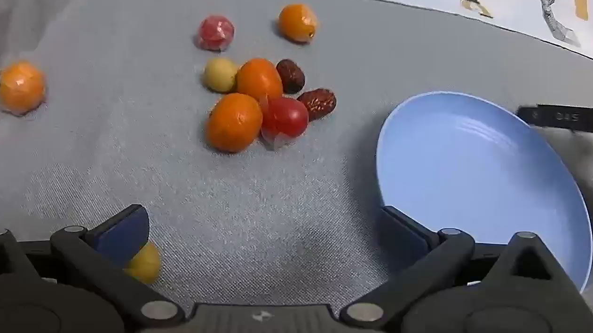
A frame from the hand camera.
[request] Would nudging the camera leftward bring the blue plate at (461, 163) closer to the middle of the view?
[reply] No.
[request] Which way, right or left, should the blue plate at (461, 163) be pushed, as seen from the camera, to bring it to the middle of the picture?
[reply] Left.
